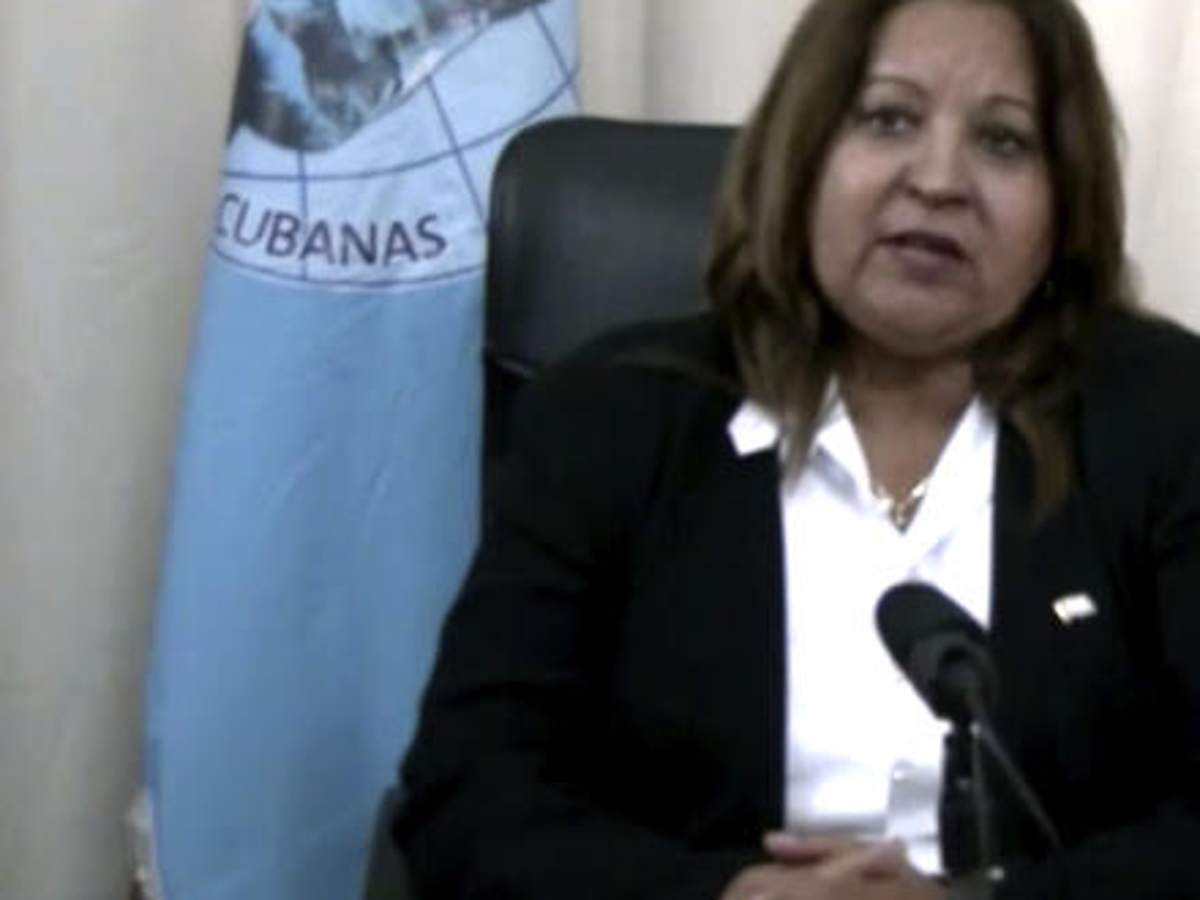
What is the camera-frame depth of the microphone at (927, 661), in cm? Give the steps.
Edges: (892, 586), (989, 714)
Physical span across the view: about 7.8 cm
Span in pixels = sqrt((989 - 892)^2 + (714 - 586)^2) = 161 px
Focal length: about 2640 px
Depth = focal length * physical span / span in pixels = 2640 * 7.8 / 161 = 127.9 cm
